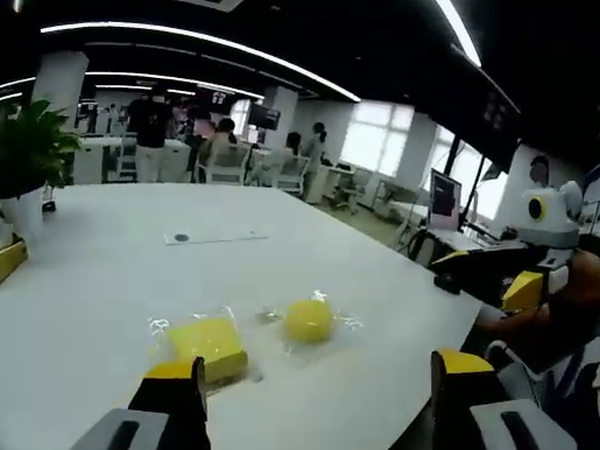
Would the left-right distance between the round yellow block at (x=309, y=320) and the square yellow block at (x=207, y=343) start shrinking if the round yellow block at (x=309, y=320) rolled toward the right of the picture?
no
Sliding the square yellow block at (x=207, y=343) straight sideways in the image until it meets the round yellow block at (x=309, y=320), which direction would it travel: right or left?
right
